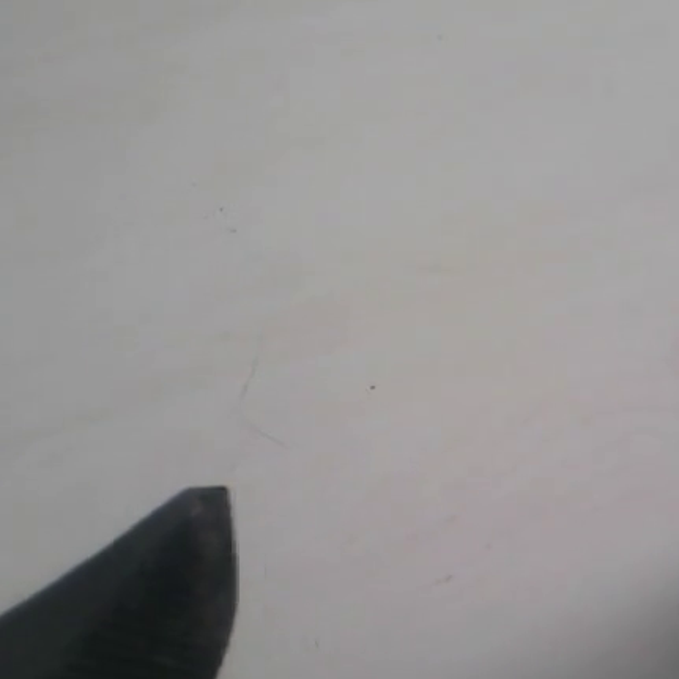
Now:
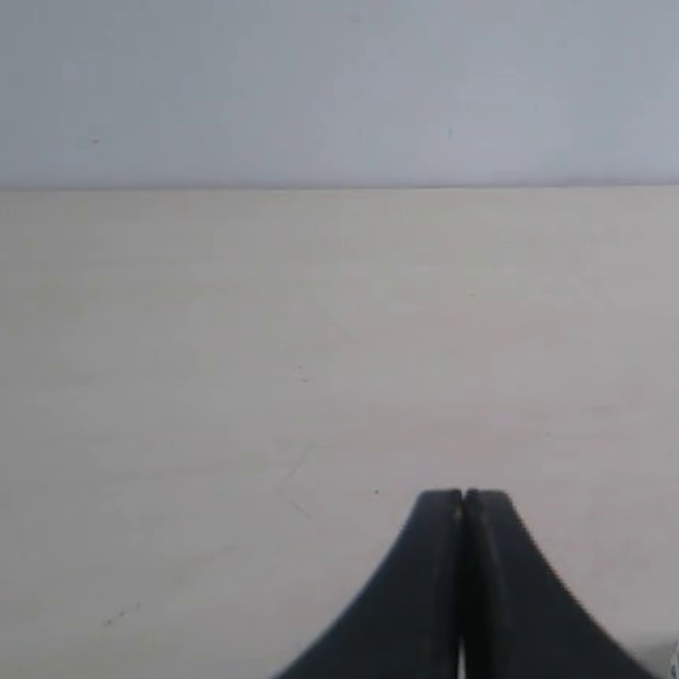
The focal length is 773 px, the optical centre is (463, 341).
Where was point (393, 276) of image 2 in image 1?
[318, 29]
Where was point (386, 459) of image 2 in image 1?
[374, 328]
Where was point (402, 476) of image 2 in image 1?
[401, 351]
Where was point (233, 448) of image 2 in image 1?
[155, 358]
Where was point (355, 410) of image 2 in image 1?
[313, 260]
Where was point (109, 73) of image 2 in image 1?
out of view
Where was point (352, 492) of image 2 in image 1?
[337, 392]
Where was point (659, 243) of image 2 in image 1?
out of view
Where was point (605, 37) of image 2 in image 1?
out of view
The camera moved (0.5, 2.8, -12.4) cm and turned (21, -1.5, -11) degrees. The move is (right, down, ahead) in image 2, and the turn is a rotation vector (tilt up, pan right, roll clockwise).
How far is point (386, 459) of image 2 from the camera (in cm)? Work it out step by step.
Same point in image 1: (374, 328)
Lens distortion: small
With the camera's turn undone = (374, 328) rotated by (-21, 1.5, 11) degrees = (366, 604)
Disparity in y = 604 - 459 = 145 px
Pixels from centre = 604 - 341 = 263 px
Depth = (focal length * move down - pixels from centre * move ahead) / disparity = (773 * 2.8 - 263 * (-12.4)) / 145 = (2164.4 - (-3261.2)) / 145 = 5425.6 / 145 = 37.4 cm
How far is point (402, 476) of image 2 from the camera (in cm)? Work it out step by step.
Same point in image 1: (401, 351)
Lens distortion: small
With the camera's turn undone = (401, 351) rotated by (-21, 1.5, 11) degrees = (388, 636)
Disparity in y = 636 - 476 = 160 px
Pixels from centre = 636 - 341 = 295 px
Depth = (focal length * move down - pixels from centre * move ahead) / disparity = (773 * 2.8 - 295 * (-12.4)) / 160 = (2164.4 - (-3658)) / 160 = 5822.4 / 160 = 36.4 cm
